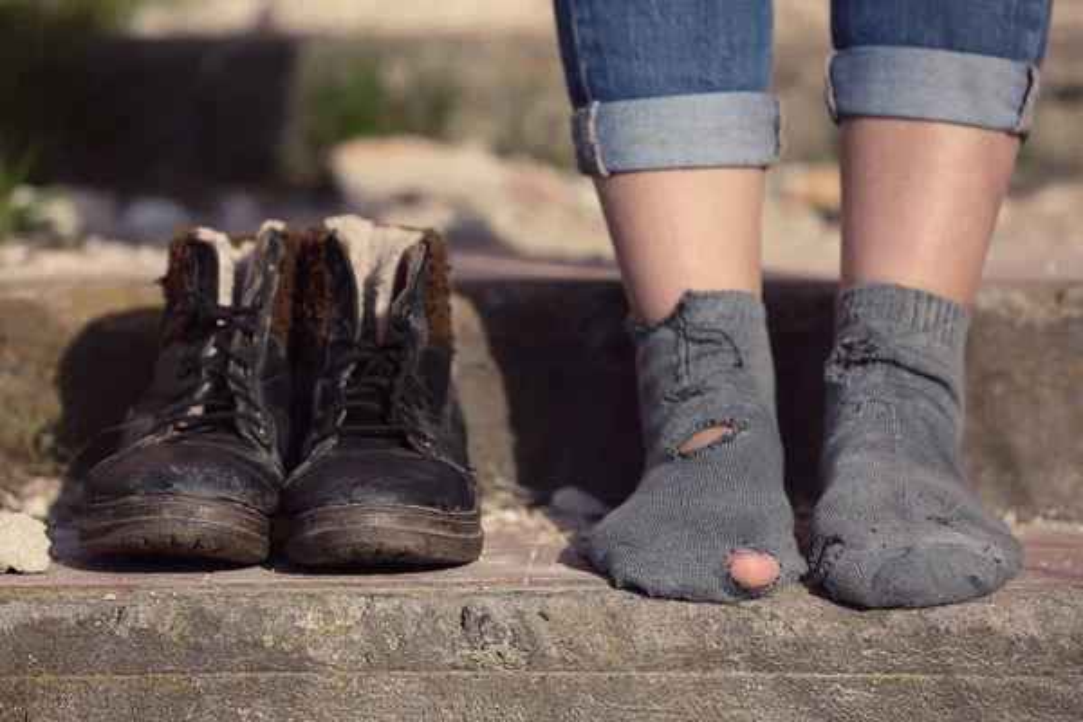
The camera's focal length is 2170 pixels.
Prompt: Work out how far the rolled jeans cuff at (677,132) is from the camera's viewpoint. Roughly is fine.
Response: Approximately 4 ft.

